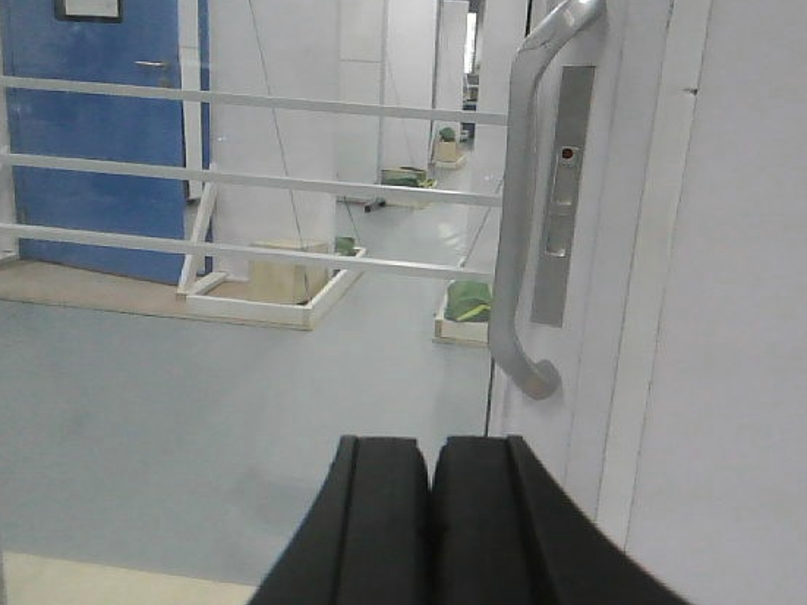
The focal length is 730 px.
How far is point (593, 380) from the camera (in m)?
0.61
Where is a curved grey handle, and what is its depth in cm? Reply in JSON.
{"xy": [527, 217], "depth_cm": 54.5}
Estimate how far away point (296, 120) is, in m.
0.61
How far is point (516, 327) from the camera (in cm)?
59.5
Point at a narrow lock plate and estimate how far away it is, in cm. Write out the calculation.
Location: (561, 186)
Edges: (546, 323), (578, 66)
Apparent span = √((578 - 546)² + (323 - 66)²) = 259 px
Actual span ≈ 20.1 cm
Distance = focal length · actual span / apparent span = 730 · 20.1 / 259 = 56.7 cm
